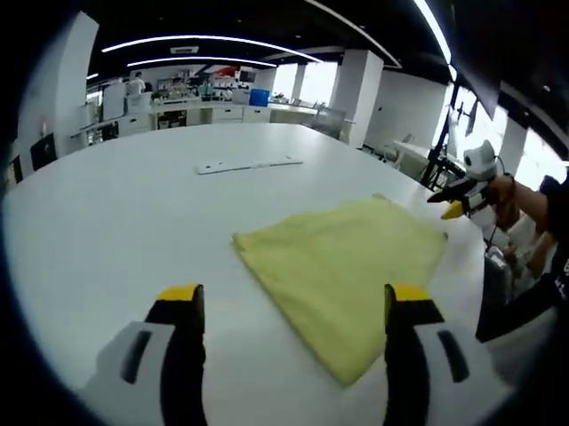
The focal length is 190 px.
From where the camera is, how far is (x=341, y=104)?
12.417 feet

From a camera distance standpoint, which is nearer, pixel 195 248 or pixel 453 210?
pixel 195 248

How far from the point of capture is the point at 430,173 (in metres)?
0.760

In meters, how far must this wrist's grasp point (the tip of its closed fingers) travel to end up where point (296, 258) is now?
0.100

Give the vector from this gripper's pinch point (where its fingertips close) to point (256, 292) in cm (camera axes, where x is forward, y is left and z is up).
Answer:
(5.5, 3.5, -3.6)

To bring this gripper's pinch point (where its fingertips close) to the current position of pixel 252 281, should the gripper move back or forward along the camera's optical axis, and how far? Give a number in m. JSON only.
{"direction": "forward", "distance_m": 0.065}

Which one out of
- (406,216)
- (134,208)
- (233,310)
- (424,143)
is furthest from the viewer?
(424,143)

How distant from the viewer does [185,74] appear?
4.034 m

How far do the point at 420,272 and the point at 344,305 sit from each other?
0.512 ft

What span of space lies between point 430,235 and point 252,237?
14.41 inches

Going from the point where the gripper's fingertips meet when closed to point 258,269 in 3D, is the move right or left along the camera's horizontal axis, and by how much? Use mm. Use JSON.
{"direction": "left", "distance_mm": 36}

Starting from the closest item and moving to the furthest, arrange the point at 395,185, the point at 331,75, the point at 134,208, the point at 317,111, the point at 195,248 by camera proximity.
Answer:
the point at 195,248 → the point at 134,208 → the point at 395,185 → the point at 317,111 → the point at 331,75

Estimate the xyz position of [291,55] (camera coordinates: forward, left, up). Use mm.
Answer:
(4767, 43, 5180)

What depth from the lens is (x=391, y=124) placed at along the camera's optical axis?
395.7 centimetres

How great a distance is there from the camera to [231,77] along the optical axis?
4797 mm

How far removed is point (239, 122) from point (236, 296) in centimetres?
240.2

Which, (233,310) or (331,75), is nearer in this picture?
(233,310)

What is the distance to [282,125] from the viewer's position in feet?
3.382

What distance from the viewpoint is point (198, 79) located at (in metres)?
4.347

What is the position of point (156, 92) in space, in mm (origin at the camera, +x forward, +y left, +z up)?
(3803, 4182, 3593)

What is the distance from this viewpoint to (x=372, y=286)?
0.206 meters

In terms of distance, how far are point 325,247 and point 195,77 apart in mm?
6610

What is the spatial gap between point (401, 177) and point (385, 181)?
0.142m

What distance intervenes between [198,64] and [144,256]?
6.745 meters

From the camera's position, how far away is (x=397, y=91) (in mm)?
3521

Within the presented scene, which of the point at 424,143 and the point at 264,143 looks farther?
the point at 424,143

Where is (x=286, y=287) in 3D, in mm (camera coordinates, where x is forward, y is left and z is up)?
(188, 6, -83)
